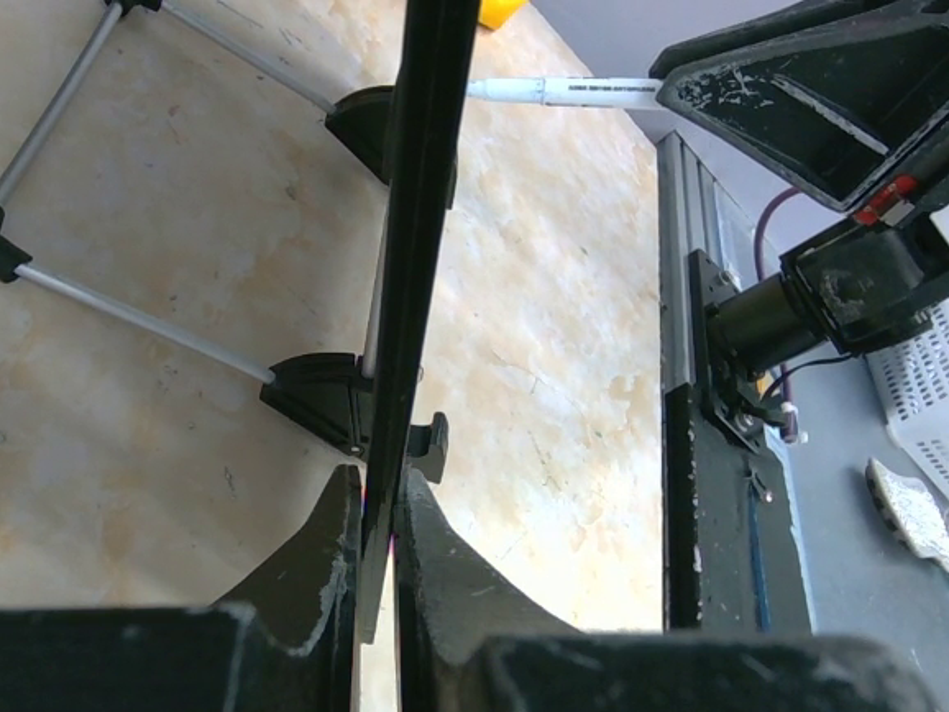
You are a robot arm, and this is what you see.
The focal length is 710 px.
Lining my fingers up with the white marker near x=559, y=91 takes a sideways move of 2.5 in to the right.
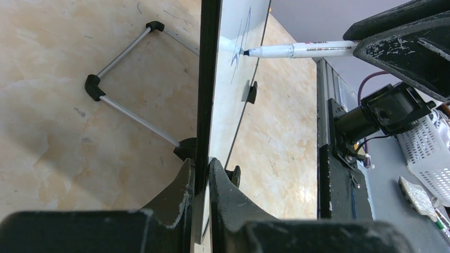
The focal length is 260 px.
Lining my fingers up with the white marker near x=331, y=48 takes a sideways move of 3.3 in to the right.
